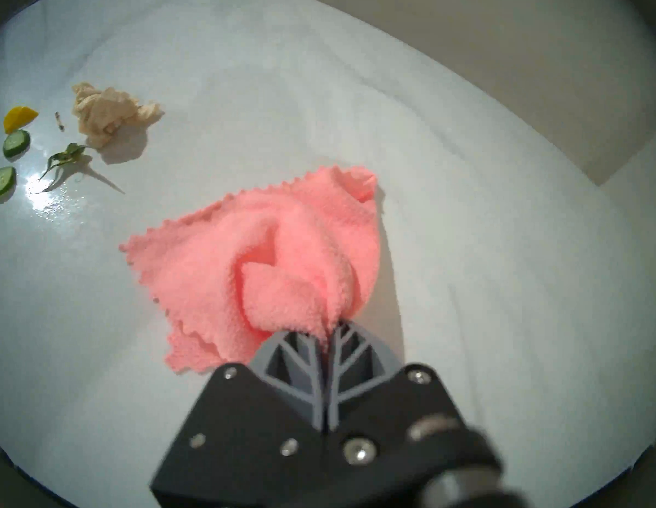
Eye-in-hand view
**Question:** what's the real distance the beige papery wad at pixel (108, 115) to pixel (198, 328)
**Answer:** Looks like 181 millimetres.

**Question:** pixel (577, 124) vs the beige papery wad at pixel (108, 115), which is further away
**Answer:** Pixel (577, 124) is the farther one.

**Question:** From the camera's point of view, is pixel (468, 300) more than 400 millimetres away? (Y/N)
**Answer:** N

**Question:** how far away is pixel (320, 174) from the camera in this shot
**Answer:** About 200 millimetres.

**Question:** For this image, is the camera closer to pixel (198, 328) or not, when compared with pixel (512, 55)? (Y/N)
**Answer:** Y

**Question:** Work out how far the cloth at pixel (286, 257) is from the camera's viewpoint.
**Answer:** It's 129 millimetres away.

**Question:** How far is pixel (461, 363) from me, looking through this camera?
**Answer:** Approximately 187 millimetres.

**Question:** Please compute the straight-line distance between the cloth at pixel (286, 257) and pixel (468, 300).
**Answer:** Close to 170 millimetres.

